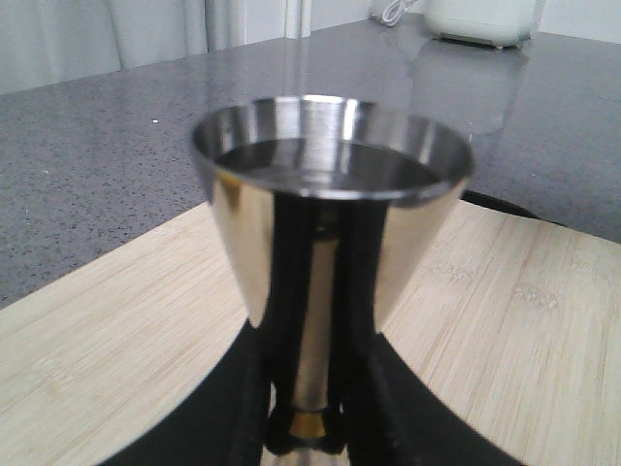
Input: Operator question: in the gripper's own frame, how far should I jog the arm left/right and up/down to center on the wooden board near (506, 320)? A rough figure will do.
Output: Right: 4 inches / down: 2 inches
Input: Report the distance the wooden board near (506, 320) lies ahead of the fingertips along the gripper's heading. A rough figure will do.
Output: 4 inches
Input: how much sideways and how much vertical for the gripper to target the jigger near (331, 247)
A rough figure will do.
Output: Right: 0 inches / up: 2 inches
